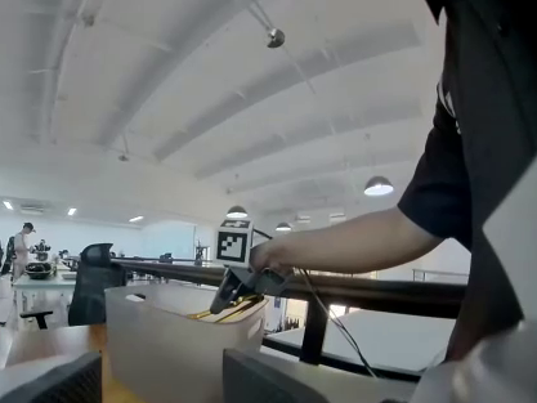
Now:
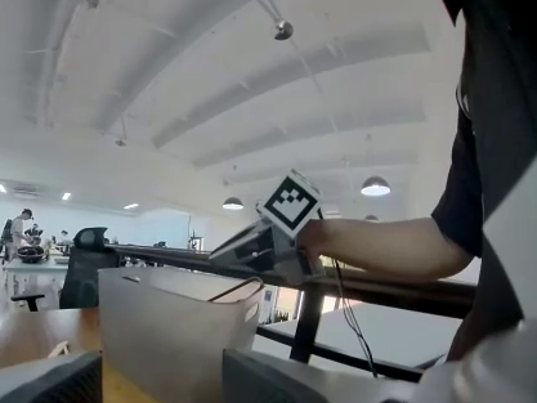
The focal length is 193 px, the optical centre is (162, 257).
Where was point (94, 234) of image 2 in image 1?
[100, 250]
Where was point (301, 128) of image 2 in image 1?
[300, 132]
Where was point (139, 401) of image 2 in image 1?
out of view
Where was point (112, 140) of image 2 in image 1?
[115, 156]
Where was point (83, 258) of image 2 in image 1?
[90, 273]
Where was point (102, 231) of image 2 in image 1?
[108, 246]
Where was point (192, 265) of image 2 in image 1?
[197, 279]
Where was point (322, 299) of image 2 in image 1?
[327, 309]
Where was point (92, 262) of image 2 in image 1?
[98, 276]
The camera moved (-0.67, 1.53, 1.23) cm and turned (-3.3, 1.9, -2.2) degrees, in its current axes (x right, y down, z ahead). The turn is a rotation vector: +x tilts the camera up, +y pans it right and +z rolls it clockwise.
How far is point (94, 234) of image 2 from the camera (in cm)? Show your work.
Match in image 1: (100, 250)
Lens distortion: small
Corrected for the turn = (100, 250) rotated by (3.3, -1.9, 2.2) degrees = (93, 236)
Parallax in y = 236 − 234 = 2 px, too small to triangulate
Estimated depth ≈ 129.2 cm
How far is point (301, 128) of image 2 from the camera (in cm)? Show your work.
Match in image 1: (300, 132)
Lens distortion: too large to triangulate
Estimated depth ≈ 307.7 cm
